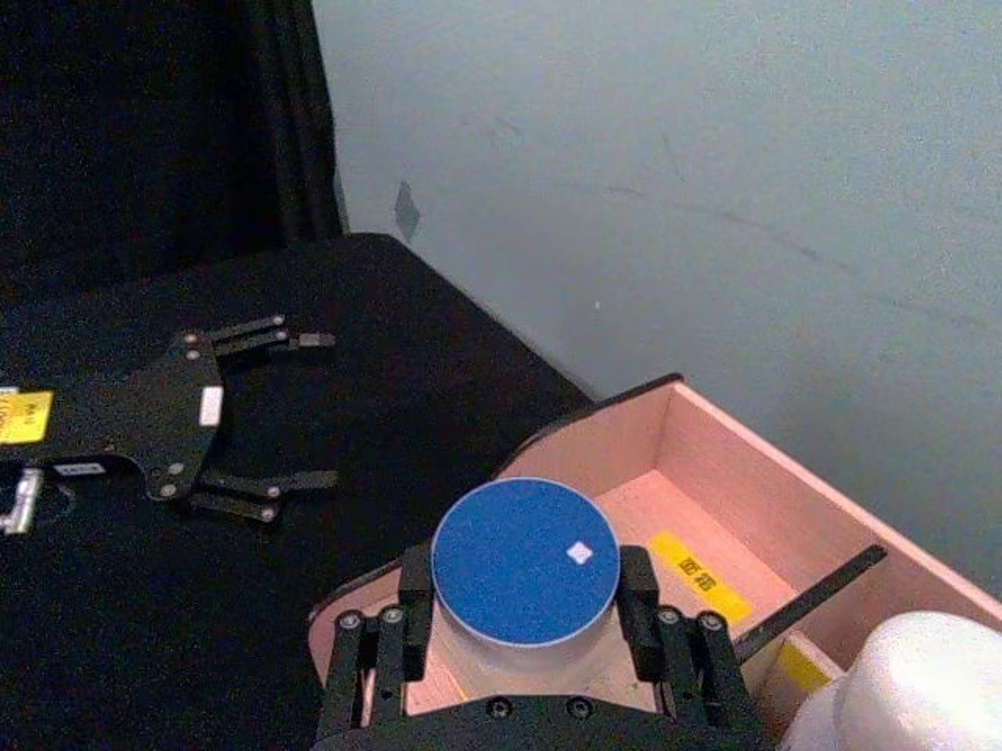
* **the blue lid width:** 5 centimetres
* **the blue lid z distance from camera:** 15 centimetres
